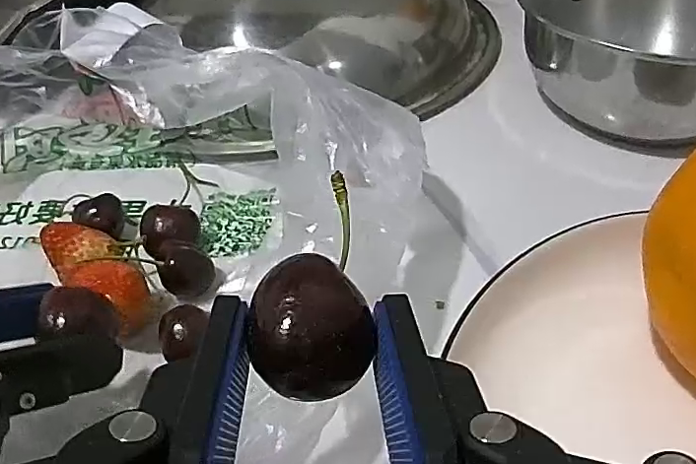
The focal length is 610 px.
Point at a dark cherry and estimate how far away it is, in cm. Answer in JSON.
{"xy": [311, 339], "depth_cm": 10.6}
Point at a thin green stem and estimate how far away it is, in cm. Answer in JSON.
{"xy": [345, 214], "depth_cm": 21.6}
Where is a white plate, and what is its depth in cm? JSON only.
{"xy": [565, 337], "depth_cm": 20.2}
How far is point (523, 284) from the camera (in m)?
0.205
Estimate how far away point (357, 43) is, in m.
0.371
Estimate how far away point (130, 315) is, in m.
0.228
